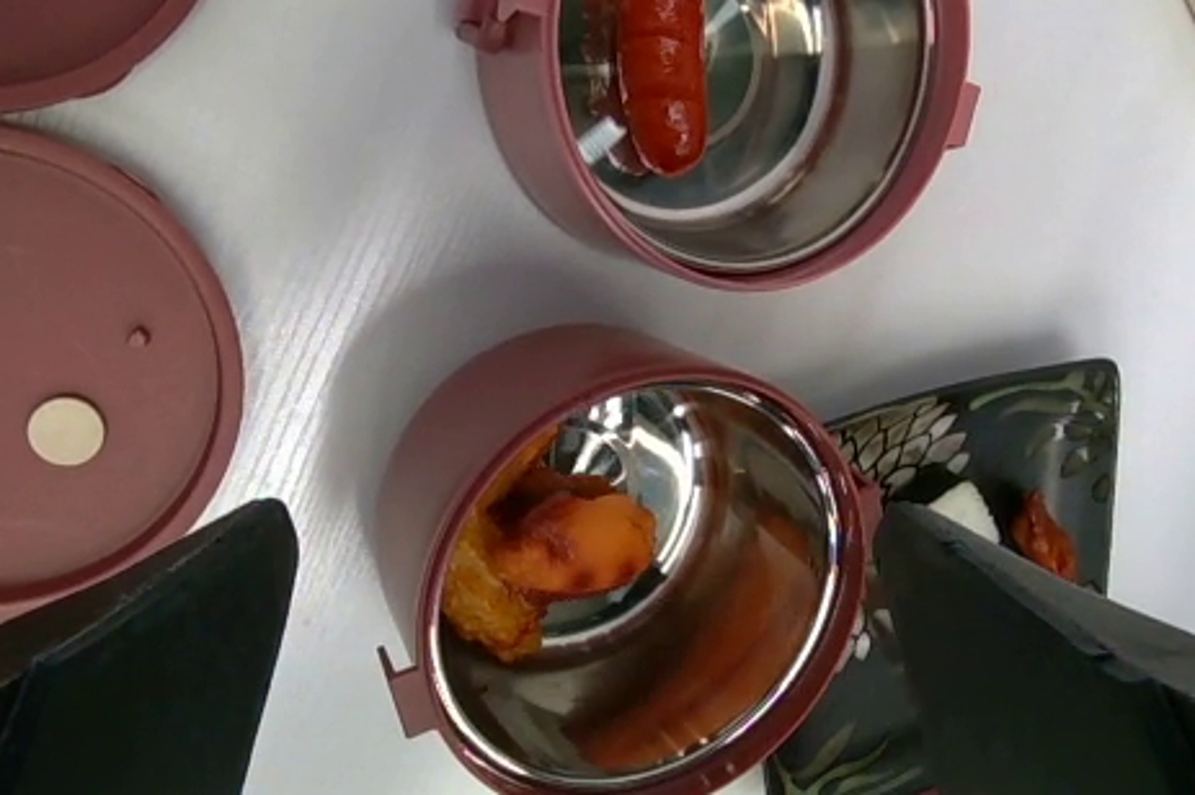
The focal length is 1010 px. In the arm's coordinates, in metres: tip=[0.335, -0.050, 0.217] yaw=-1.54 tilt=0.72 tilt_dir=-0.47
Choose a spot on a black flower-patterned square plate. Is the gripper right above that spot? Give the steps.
Black flower-patterned square plate: at (1023, 432)
Going straight down, the gripper lands at: (354, 317)
Error right in the picture ≈ 0.282 m
Error up in the picture ≈ -0.062 m
Picture right, in the arm's axes = (cos(yaw), sin(yaw)) = (cos(-1.54), sin(-1.54)) = (0.031, -1.000)
Picture up, in the arm's axes = (-sin(yaw), cos(yaw)) = (1.000, 0.031)
Move = error right · picture right + error up · picture up = 0.282 · (0.031, -1.000) + (-0.062) · (1.000, 0.031) = (-0.053, -0.284) m
Goal = tip + move = (0.335, -0.050) + (-0.053, -0.284) = (0.282, -0.334) m
Length of the move = √((-0.053)² + (-0.284)²) = 0.289 m
Lined up (within 0.02 m)? 0.289 ≥ 0.02, so no
